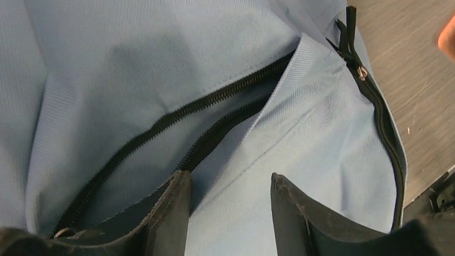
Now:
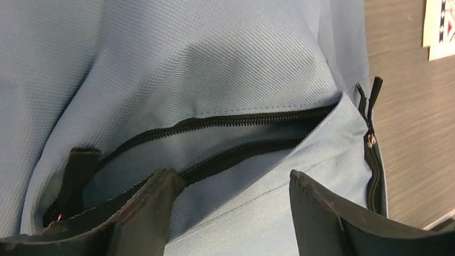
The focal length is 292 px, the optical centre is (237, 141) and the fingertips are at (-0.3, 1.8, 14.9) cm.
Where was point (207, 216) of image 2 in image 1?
[205, 196]
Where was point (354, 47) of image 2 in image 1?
out of view
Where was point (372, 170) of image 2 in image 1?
[373, 102]
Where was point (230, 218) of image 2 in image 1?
[229, 192]
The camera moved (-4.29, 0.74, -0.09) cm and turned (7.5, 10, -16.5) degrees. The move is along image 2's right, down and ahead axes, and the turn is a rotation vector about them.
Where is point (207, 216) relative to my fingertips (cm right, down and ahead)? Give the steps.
Same point in image 1: (205, 196)
Lens distortion: small
Without the rotation = (205, 196) rotated by (-7.5, -10, 16.5) degrees = (129, 219)
Disparity in x = 129 - 207 = -78 px
Pixels from centre = 129 - 237 = -108 px
Depth = (focal length · move right - pixels from centre · move ahead) / disparity = (292 · (-4.29) - (-108) · (-0.09)) / (-78) = (-1252.68 - 9.72) / (-78) = -1262.4 / (-78) = 16.2 cm
Right of the camera = (x - centre x) · depth / focal length = (207 - 237) · 16.2 / 292 = -1.7 cm
Down from the camera = (y - centre y) · depth / focal length = (216 - 141) · 16.2 / 292 = 4.2 cm
From the fingertips = (right, down, depth) - fingertips = (-1.7, 4.2, 16.2) - (-0.3, 1.8, 14.9) = (-1.4, 2.4, 1.3) cm
Would closing now pinch that exact spot? no
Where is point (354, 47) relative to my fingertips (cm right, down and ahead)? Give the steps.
Same point in image 1: out of view, so can't triangulate
Depth by eye ≈ 26.0 cm
Right of the camera ≈ 10.6 cm
Down from the camera ≈ -8.4 cm
From the fingertips = (right, down, depth) - fingertips = (10.6, -8.4, 26.0) - (-0.3, 1.8, 14.9) = (10.9, -10.2, 11.1) cm
Would closing now pinch that exact spot? no
